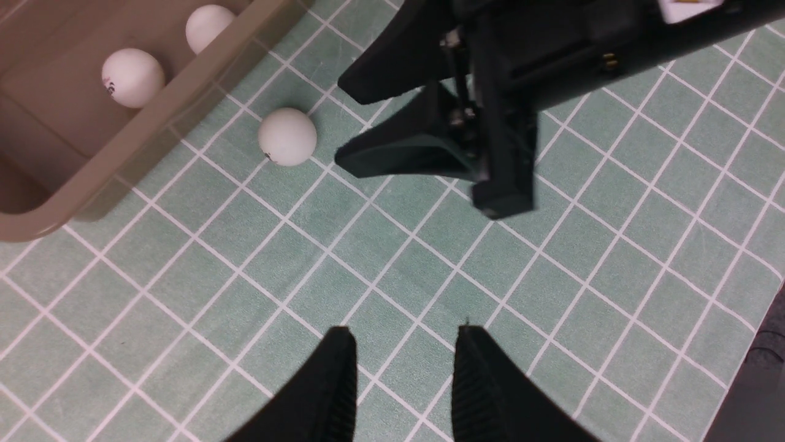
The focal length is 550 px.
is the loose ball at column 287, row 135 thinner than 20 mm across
Nope
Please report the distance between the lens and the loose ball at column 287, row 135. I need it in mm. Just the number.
368
